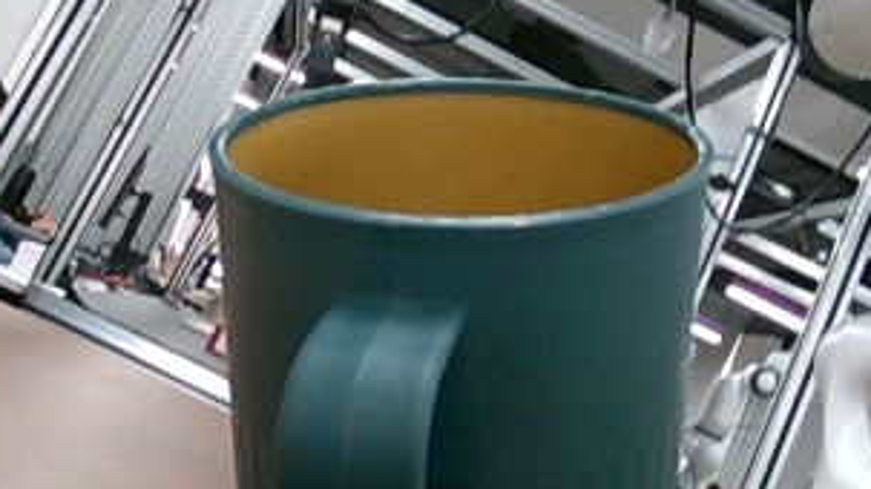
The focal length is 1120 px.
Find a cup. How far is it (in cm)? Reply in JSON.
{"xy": [464, 257], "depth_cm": 13.9}
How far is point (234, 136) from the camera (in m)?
0.183
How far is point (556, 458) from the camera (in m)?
0.148
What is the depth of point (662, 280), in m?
0.154
